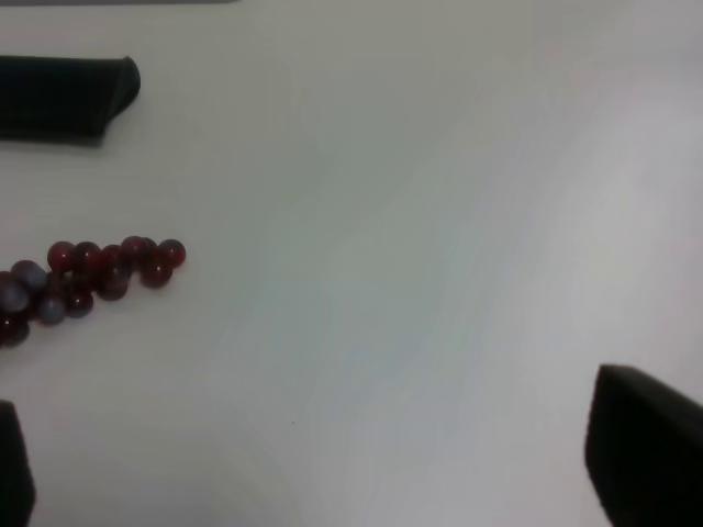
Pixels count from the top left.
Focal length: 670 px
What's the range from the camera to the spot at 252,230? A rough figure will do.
18 in.

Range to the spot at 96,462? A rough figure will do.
15 in.

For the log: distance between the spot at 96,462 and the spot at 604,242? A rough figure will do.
13 in.

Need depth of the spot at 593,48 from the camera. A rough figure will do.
22 in.

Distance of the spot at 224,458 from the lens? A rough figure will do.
15 in.

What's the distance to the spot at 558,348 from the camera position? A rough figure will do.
16 in.

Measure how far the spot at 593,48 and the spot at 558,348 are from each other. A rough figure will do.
11 in.

